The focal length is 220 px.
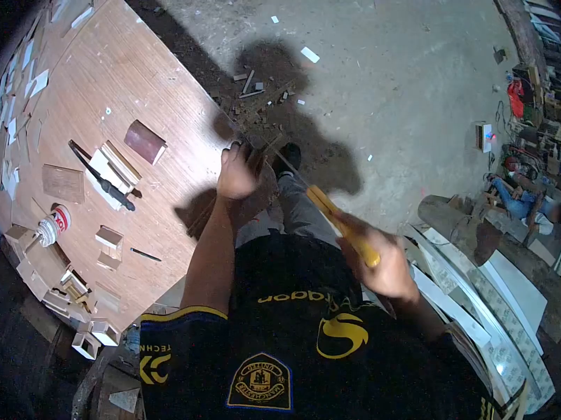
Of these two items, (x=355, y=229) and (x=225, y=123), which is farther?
(x=225, y=123)

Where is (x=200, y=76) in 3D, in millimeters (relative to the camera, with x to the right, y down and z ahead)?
(-452, -741, 968)

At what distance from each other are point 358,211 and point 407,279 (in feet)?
4.373

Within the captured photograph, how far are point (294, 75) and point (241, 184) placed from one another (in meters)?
0.950

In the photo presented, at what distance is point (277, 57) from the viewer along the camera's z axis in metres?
0.991

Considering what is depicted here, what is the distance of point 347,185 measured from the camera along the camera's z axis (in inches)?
55.34

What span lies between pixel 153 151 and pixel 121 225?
0.796 ft

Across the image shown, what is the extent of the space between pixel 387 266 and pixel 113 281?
2.668 feet

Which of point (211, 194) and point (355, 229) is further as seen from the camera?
point (211, 194)

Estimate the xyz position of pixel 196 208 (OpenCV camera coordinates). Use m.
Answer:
(-0.212, -0.005, 0.512)

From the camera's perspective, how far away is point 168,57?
1.123 feet

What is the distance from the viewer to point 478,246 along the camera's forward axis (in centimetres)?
111.9

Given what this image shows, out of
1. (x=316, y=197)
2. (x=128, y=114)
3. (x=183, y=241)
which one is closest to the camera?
(x=316, y=197)

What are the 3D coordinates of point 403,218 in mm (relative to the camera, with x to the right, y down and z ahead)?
(1052, 65, 1648)

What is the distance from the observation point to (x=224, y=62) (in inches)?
37.43

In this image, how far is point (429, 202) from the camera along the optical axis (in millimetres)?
1598

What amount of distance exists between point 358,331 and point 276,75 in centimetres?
122.1

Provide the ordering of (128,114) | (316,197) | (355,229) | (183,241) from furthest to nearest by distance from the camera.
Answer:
1. (183,241)
2. (128,114)
3. (316,197)
4. (355,229)

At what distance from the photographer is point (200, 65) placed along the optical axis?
0.934m

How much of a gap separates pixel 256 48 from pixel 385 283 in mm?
1247

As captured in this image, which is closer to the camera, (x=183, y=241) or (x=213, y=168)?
(x=213, y=168)

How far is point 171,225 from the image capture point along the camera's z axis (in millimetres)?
516

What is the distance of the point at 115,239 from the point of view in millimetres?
493
